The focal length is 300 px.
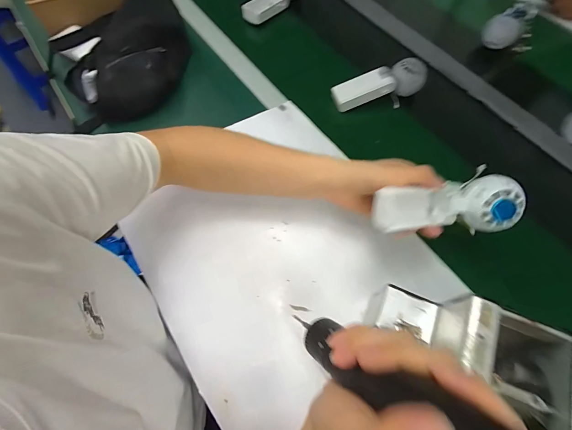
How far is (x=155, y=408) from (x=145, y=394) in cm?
1.9

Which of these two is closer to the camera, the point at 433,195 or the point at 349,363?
the point at 349,363

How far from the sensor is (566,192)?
623 mm

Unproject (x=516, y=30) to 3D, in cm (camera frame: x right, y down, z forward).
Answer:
(45.2, -36.2, 59.0)

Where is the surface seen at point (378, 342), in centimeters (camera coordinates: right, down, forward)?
(5.7, 7.9, 18.5)

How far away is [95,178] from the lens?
275mm

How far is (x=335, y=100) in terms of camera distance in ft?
1.762

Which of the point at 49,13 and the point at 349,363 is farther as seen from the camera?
the point at 49,13

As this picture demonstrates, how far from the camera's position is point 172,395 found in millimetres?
337

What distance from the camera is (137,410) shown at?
27.0cm

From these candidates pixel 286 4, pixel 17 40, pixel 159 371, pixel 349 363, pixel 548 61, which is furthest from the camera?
pixel 17 40

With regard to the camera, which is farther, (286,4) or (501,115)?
(286,4)

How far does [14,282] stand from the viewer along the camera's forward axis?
197mm

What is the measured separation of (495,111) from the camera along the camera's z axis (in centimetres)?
59.1

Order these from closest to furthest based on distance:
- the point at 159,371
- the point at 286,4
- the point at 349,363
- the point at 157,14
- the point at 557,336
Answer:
the point at 349,363
the point at 557,336
the point at 159,371
the point at 157,14
the point at 286,4

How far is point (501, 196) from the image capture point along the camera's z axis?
33.1 cm

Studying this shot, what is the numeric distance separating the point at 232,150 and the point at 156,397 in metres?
0.277

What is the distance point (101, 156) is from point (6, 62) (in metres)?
2.059

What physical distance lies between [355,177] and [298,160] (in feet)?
0.238

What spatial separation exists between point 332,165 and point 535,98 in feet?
3.582

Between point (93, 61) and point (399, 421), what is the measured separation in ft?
2.127

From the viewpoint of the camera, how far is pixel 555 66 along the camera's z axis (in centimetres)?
94.3

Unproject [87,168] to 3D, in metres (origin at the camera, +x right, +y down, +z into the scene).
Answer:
(-0.178, -0.042, 0.269)
